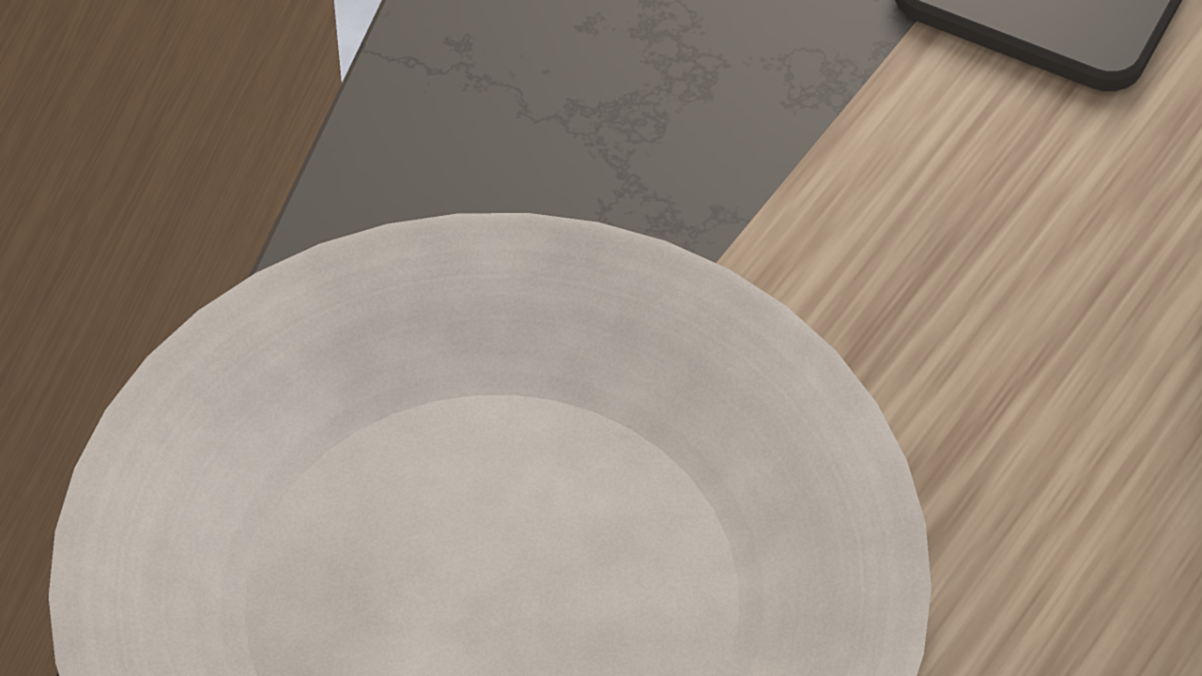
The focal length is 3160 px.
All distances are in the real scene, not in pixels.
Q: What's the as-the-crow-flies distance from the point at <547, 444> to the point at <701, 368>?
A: 46 millimetres
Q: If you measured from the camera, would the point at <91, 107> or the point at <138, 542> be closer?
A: the point at <138, 542>
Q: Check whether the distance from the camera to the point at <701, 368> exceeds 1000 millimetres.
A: no
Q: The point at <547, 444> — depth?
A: 838 millimetres
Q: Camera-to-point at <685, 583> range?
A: 813 millimetres
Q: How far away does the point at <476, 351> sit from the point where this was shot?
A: 850 millimetres
